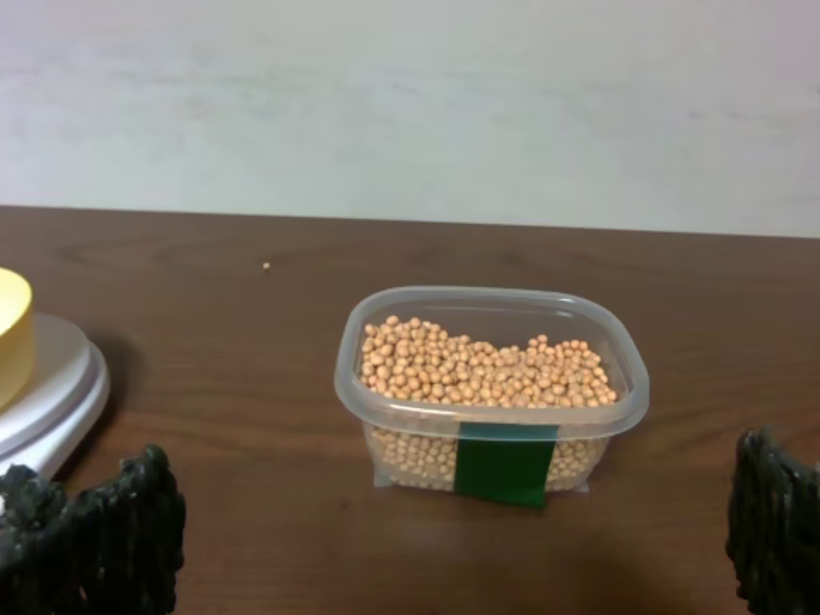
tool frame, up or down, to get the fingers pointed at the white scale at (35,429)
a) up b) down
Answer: b
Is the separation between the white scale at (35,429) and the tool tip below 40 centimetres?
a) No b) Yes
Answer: b
